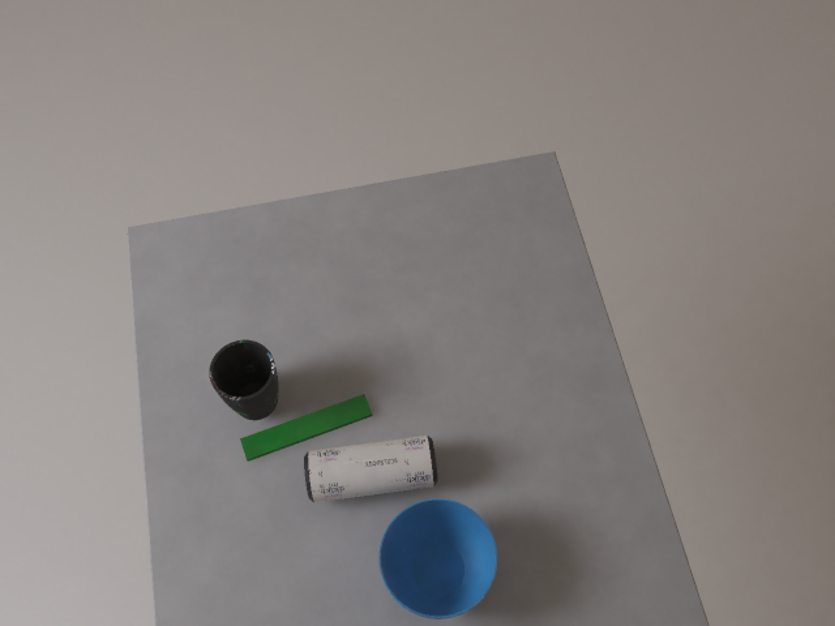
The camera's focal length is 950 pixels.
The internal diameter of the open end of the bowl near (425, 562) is 11 cm.
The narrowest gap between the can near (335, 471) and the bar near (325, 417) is 3 cm.
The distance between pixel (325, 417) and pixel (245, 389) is 10 cm.
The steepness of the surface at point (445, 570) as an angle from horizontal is 0 deg.
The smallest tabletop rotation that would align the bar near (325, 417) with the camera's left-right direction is 21 deg.
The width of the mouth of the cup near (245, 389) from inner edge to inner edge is 6 cm.
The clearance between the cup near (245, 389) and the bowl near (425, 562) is 18 cm.
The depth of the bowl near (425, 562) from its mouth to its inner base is 6 cm.
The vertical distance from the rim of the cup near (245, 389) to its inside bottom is 8 cm.
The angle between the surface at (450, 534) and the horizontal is 49 deg.
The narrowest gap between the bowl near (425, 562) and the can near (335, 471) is 3 cm.
